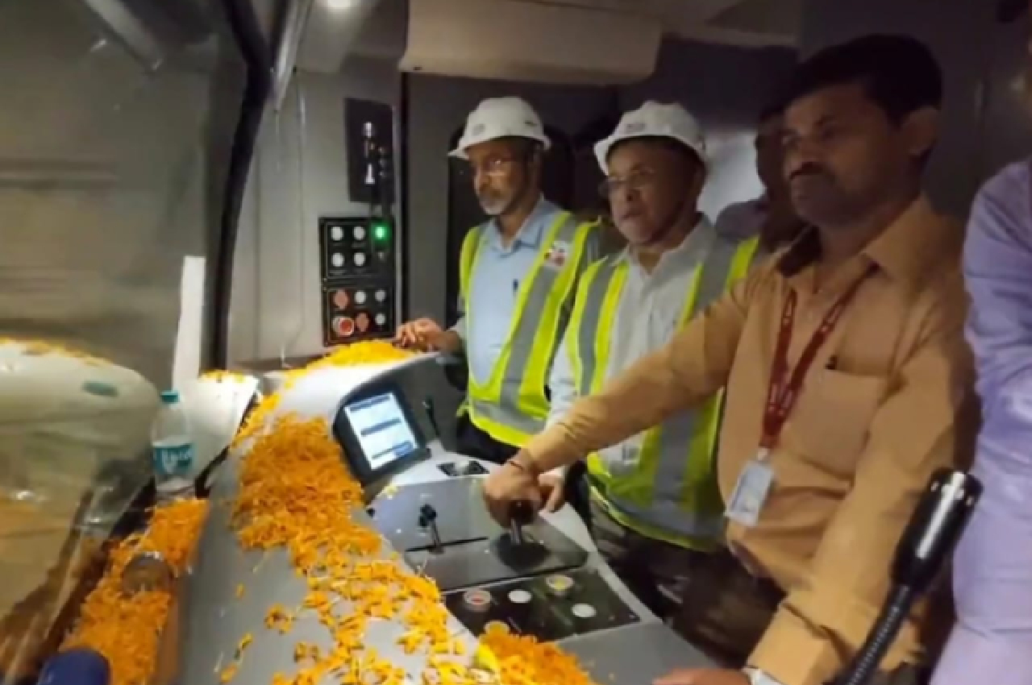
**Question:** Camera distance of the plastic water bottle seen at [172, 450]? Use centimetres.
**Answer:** Estimated at 300.0 cm.

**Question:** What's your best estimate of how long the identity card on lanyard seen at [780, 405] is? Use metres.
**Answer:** Estimated 0.450 m.

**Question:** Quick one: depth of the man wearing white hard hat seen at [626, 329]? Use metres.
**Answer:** Roughly 2.857 m.

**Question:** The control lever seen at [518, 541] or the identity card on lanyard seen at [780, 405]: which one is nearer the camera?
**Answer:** The identity card on lanyard is nearer.

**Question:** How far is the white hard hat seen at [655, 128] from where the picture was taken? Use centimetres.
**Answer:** About 286.2 cm from the camera.

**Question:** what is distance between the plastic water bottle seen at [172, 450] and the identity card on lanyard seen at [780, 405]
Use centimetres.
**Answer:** It comes to 137.1 cm.

